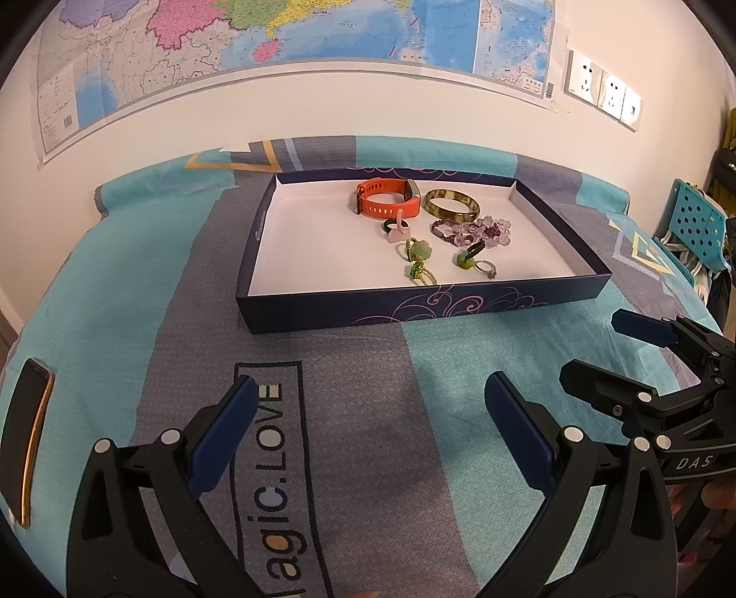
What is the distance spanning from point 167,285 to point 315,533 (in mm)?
205

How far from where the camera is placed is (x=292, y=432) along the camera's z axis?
0.124 meters

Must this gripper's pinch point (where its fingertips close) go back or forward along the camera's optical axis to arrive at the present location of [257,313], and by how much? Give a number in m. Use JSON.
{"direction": "forward", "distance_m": 0.021}

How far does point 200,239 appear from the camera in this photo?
22.8 cm

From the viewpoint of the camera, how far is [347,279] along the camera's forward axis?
20.0 cm

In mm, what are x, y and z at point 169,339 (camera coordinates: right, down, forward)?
(-134, 29, 153)

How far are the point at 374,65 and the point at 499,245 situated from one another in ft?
0.901

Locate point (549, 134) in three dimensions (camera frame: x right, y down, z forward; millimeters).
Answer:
(303, -274, 347)

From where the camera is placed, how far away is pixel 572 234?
9.15 inches

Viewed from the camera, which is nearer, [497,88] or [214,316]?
[214,316]

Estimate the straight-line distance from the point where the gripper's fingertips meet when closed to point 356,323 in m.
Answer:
0.045

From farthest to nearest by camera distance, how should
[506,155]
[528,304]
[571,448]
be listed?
[506,155] → [528,304] → [571,448]

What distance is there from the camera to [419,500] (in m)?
0.103

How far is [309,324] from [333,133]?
291 millimetres

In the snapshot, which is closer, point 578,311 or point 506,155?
point 578,311

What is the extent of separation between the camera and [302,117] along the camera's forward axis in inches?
12.26

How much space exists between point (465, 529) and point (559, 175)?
1.709ft

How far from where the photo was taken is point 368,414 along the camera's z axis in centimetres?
13.5

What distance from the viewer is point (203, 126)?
28.7cm

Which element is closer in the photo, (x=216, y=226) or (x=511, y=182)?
(x=216, y=226)

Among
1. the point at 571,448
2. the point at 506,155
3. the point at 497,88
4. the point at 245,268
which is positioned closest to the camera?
the point at 571,448

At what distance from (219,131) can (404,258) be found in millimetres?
315

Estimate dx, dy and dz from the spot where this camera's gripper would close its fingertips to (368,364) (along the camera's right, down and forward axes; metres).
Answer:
(-0.001, 0.003, 0.025)

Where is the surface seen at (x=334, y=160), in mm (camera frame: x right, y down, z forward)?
(-47, -179, 340)

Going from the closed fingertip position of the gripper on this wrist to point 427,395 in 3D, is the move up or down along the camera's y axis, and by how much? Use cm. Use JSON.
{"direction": "down", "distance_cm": 1.9}

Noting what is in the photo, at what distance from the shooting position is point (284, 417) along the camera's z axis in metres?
0.129

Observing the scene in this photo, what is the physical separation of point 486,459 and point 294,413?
3.99 inches
